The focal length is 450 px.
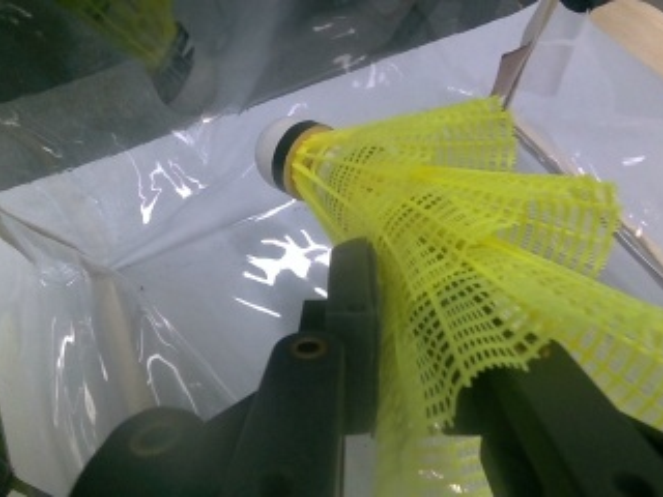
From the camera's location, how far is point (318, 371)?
0.064 meters

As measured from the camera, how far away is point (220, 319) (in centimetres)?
20.9

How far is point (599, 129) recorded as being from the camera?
0.863 feet

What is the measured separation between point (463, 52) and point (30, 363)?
30.1 cm

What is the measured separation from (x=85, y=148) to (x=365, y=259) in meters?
0.235

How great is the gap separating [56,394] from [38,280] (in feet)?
0.193

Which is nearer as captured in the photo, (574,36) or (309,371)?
(309,371)

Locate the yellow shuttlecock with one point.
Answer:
(494, 257)

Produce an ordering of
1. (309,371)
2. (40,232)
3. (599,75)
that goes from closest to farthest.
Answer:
(309,371), (40,232), (599,75)

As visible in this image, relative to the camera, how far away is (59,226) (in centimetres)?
23.7

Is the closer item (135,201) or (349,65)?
(135,201)

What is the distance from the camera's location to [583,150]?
254 mm

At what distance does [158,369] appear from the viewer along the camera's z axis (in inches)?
7.66

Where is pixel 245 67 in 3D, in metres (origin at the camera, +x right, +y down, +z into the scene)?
(-0.055, -0.117, 0.292)

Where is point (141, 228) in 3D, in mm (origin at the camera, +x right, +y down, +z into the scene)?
(-97, -10, 235)

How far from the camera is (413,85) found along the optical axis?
0.928 ft

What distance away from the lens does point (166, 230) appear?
234mm

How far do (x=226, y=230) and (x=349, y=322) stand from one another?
17.0 centimetres
